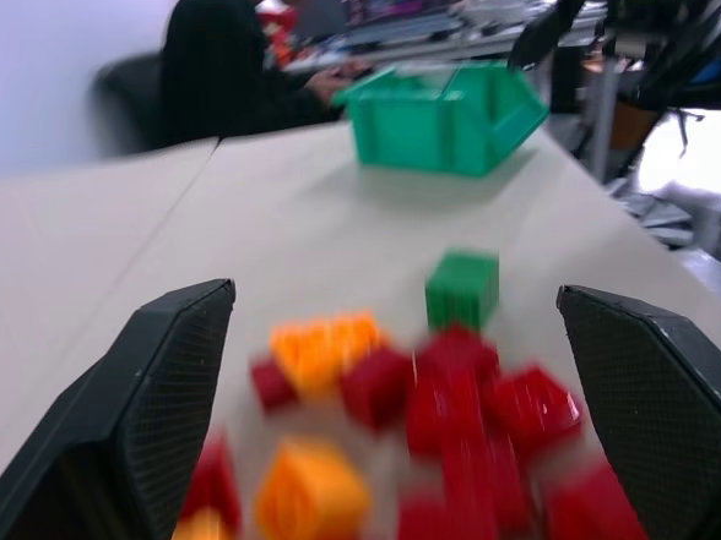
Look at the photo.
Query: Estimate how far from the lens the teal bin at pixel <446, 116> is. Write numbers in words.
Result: Four hundred nineteen millimetres.
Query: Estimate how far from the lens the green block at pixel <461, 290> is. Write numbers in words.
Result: Two hundred forty-three millimetres.
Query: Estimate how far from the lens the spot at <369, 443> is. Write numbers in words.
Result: Two hundred ten millimetres.
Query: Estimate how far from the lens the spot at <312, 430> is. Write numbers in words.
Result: Two hundred twenty-two millimetres.
